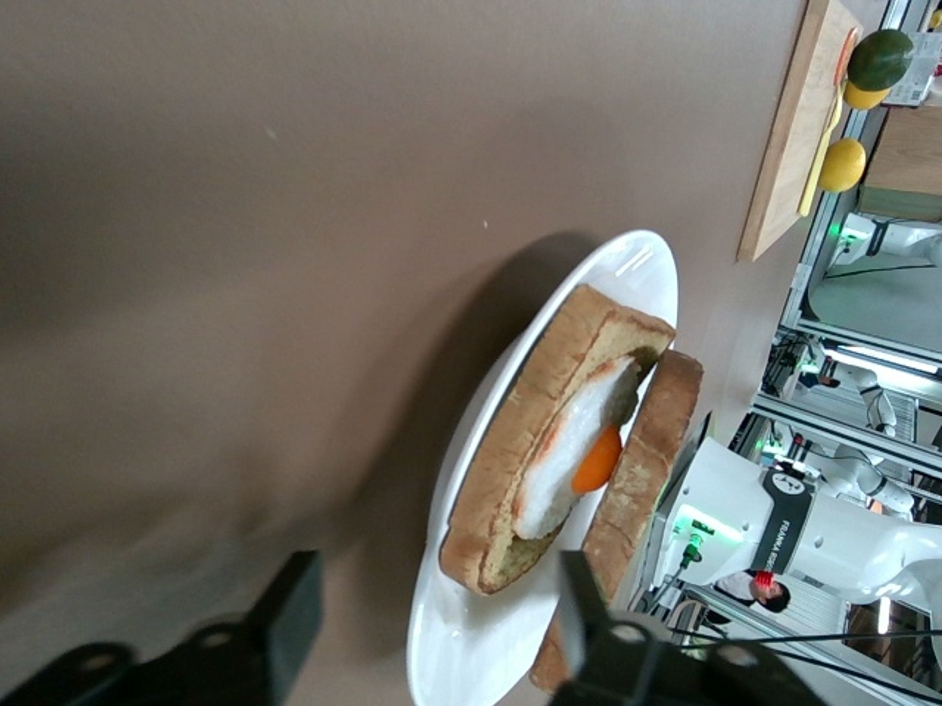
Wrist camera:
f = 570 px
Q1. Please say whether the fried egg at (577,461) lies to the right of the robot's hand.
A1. Yes.

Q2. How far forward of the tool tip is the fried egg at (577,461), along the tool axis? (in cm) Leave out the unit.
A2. 6.5

